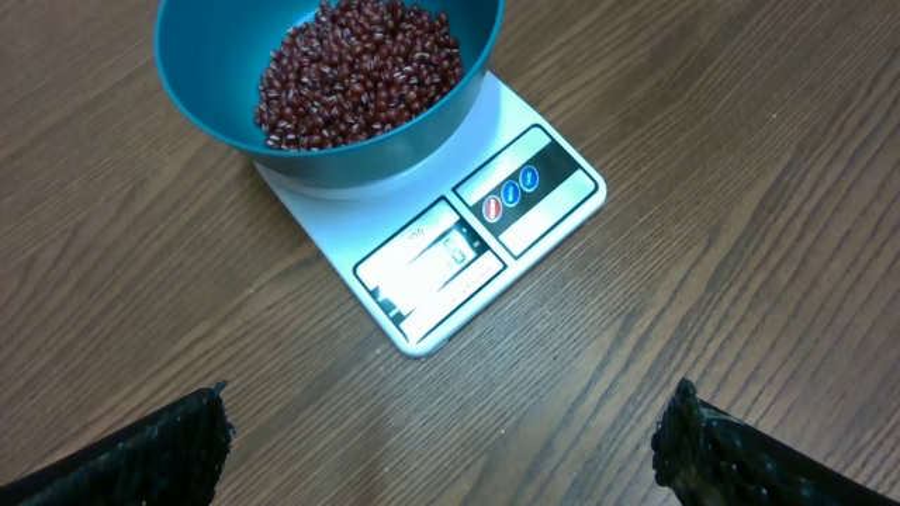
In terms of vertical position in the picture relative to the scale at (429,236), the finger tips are further down.
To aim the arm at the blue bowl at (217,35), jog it 12.9 cm to the left and 7.1 cm up.
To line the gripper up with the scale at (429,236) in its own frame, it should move 1.2 cm to the left and 3.2 cm down.
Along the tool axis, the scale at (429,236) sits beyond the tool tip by 16.5 cm.
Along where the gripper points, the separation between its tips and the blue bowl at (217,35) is 20.5 cm.
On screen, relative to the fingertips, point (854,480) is lower.
